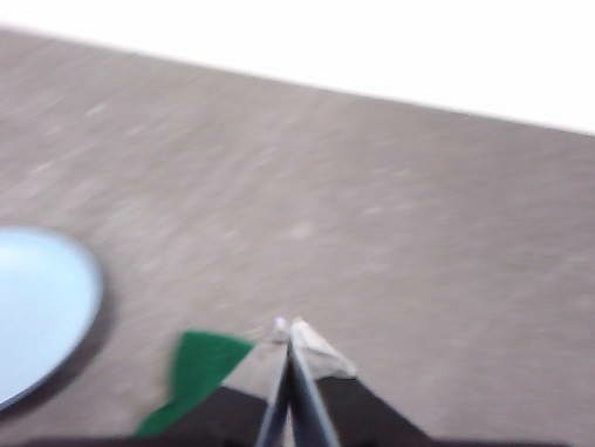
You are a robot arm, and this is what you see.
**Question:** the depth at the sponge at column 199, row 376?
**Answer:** 36.8 cm

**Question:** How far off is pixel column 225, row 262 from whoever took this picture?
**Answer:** 50.5 cm

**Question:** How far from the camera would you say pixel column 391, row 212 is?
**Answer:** 57.6 cm

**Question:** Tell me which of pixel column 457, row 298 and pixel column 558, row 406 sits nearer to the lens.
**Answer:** Pixel column 558, row 406

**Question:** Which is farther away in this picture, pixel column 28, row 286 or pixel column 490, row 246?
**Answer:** Pixel column 490, row 246

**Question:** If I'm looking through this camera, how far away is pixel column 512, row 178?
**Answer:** 63.9 cm

